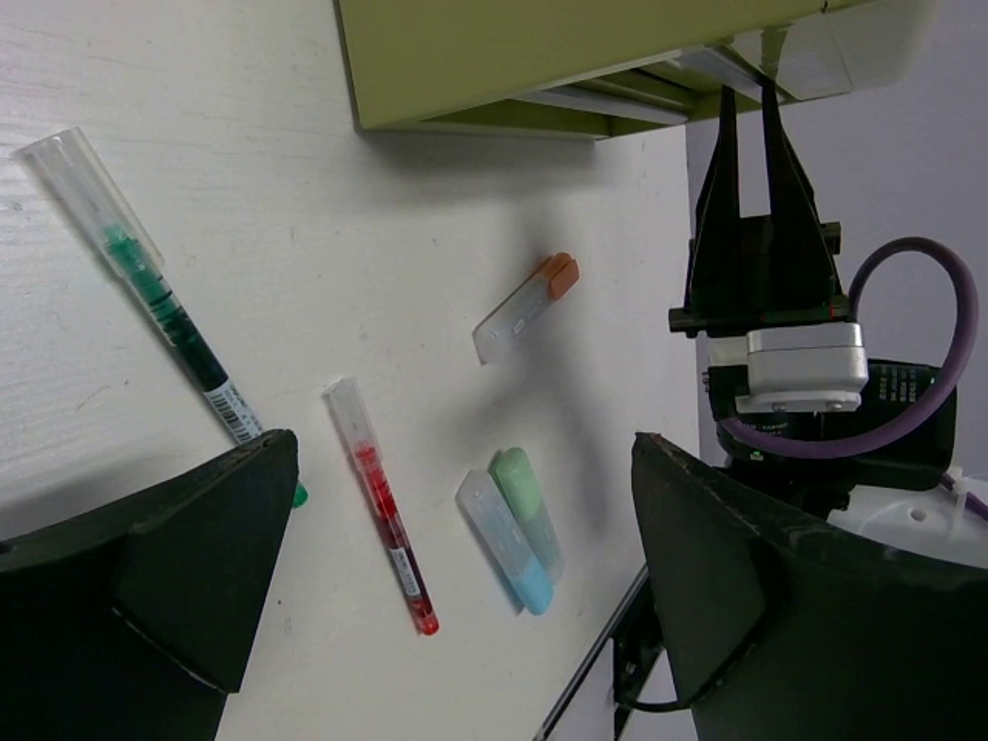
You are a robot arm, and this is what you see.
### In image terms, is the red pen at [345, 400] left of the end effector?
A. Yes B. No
A

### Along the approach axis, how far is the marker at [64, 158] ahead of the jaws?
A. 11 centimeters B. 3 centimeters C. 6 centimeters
C

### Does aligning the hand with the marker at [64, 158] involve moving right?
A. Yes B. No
B

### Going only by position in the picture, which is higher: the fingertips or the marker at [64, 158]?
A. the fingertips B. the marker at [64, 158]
B

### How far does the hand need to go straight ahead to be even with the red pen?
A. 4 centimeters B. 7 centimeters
B

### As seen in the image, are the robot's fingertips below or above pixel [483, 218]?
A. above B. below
B

